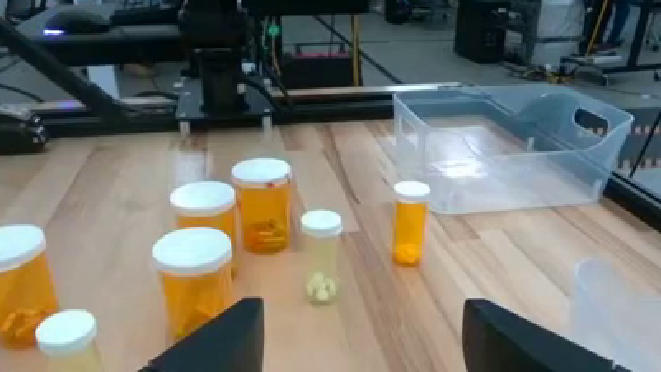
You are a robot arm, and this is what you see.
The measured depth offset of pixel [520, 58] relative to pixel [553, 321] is 4218 mm.
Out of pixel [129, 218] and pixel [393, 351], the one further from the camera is pixel [129, 218].
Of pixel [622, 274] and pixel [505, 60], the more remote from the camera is pixel [505, 60].
